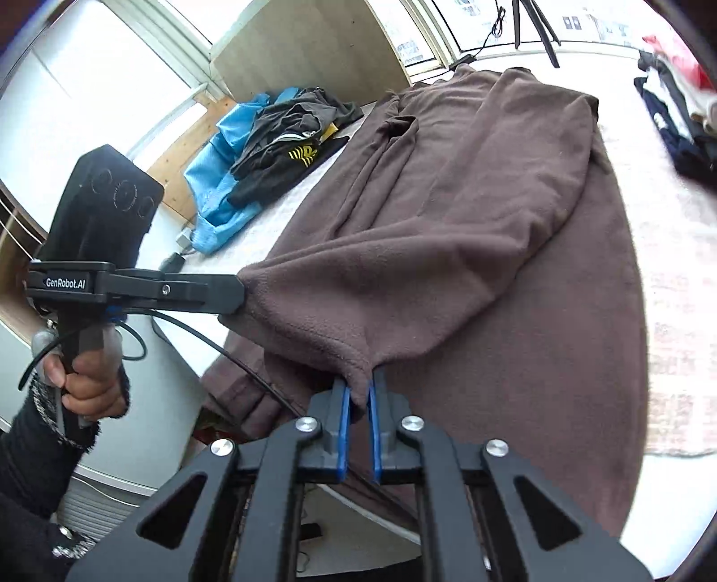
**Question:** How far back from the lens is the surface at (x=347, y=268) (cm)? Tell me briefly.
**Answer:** Approximately 13.9 centimeters.

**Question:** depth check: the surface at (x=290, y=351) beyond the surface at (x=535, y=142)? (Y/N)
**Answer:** N

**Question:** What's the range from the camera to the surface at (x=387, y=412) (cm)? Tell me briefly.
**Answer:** I'd estimate 9.0 centimeters.

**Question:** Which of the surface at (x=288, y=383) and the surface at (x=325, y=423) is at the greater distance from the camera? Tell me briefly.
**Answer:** Probably the surface at (x=288, y=383).

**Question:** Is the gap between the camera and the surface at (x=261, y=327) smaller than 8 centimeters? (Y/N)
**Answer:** N

